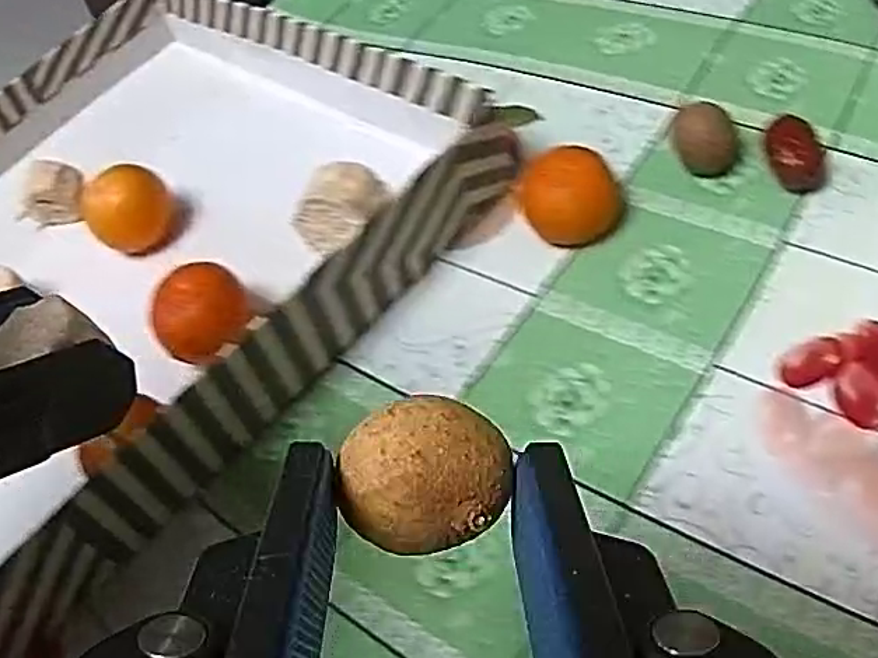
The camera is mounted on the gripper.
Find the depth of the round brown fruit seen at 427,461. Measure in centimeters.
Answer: 11.3cm.
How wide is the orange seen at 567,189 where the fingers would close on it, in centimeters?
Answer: 3.0cm.
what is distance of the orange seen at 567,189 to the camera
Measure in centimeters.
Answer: 25.5cm.
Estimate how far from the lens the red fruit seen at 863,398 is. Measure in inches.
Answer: 7.8in.
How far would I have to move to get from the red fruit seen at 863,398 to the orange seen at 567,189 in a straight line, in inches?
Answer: 4.2in.
